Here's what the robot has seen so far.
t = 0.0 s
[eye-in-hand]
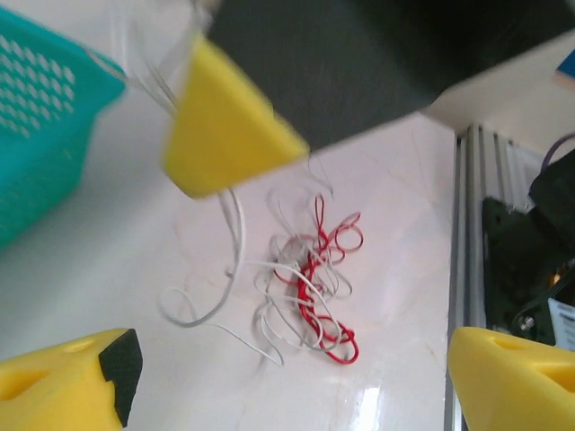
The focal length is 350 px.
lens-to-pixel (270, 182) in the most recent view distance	14.8 inches
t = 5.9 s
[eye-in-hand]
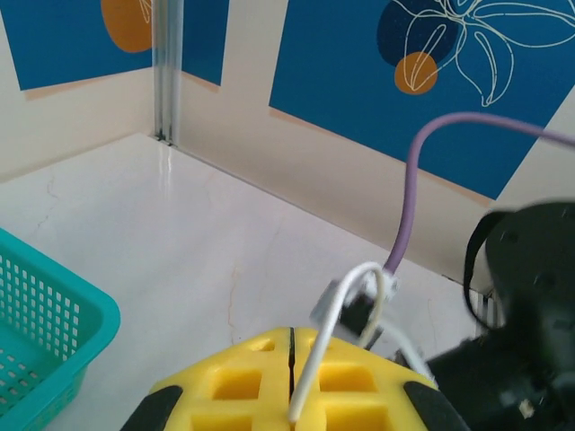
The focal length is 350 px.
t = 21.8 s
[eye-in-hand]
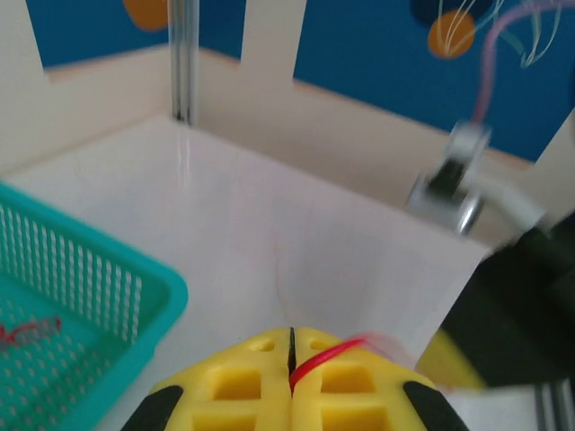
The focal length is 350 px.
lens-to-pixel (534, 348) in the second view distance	6.3 inches
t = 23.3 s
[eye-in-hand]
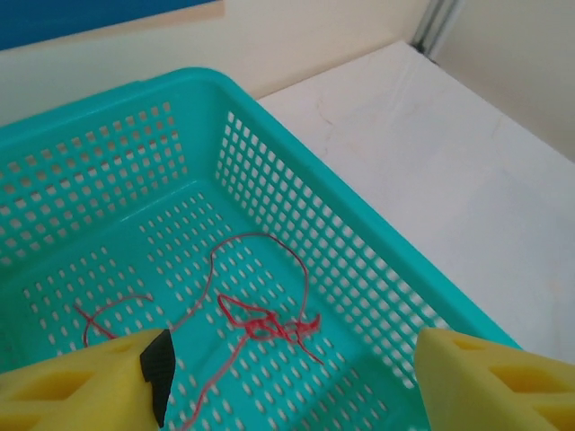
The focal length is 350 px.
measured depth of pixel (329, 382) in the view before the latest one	2.9 inches
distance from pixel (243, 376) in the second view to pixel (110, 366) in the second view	13.5 inches
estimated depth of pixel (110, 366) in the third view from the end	13.7 inches
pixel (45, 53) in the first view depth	10.0 inches
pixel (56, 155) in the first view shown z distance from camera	9.0 inches
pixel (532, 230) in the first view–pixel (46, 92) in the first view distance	18.2 inches
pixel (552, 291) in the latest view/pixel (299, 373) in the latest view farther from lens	pixel (552, 291) in the latest view
